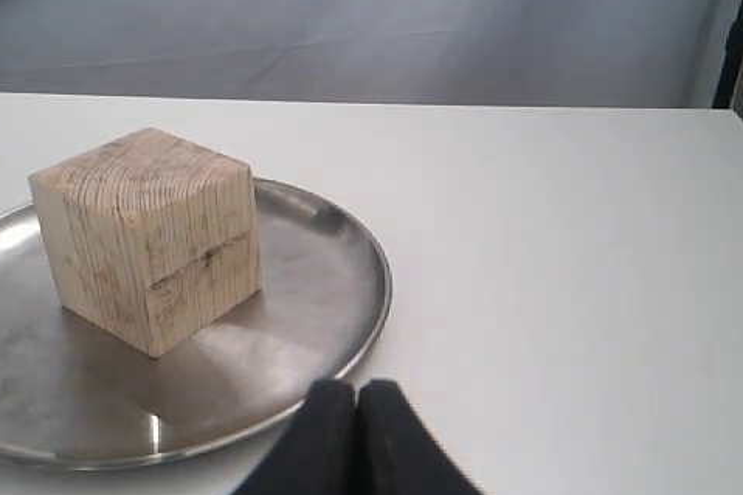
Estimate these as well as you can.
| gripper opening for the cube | 11.5 cm |
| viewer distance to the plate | 38.2 cm |
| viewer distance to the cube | 35.7 cm |
